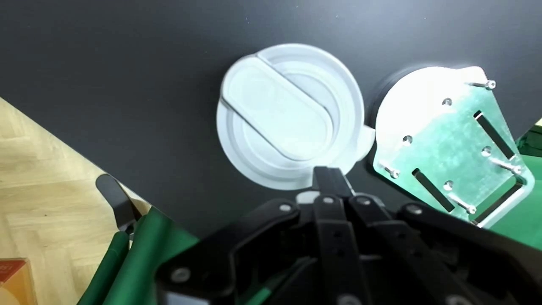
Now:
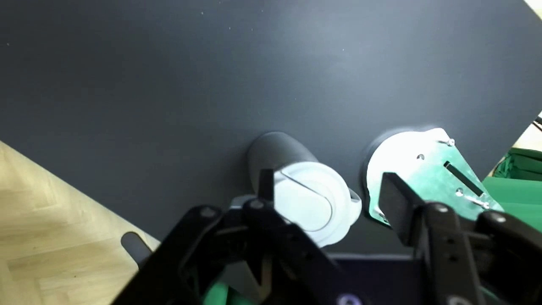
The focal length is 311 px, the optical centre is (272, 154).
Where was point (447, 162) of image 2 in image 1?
[478, 112]
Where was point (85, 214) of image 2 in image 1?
[56, 150]
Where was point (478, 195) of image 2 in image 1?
[508, 157]
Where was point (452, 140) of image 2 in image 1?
[492, 82]
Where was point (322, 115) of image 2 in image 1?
[329, 32]
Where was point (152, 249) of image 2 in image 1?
[130, 196]
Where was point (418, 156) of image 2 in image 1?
[444, 101]
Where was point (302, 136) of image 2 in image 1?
hidden
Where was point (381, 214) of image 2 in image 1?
[387, 169]
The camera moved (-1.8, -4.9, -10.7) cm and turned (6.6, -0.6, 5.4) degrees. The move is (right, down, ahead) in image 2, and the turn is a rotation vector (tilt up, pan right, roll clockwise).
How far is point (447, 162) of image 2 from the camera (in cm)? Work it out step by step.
Match in image 1: (478, 112)
Lens distortion: small
Without the rotation = (478, 112) rotated by (-6.6, 0.6, -5.4) degrees = (477, 129)
Parallax in y = 129 − 162 = -33 px
Pixels from centre = 129 − 154 = -25 px
Depth = (focal length × move down − pixels from centre × move ahead) / parallax = (311 × (-4.9) − (-25) × (-10.7)) / (-33) = (-1523.9 − 267.5) / (-33) = -1791.4 / (-33) = 54.3 cm
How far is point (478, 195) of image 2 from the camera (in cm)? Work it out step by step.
Match in image 1: (508, 157)
Lens distortion: small
Without the rotation = (508, 157) rotated by (-6.6, 0.6, -5.4) degrees = (515, 170)
Parallax in x = 515 − 478 = 37 px
Pixels from centre = 515 − 272 = 243 px
Depth = (focal length × move right − pixels from centre × move ahead) / parallax = (311 × (-1.8) − 243 × (-10.7)) / 37 = (-559.8 − (-2600.1)) / 37 = 2040.3 / 37 = 55.1 cm
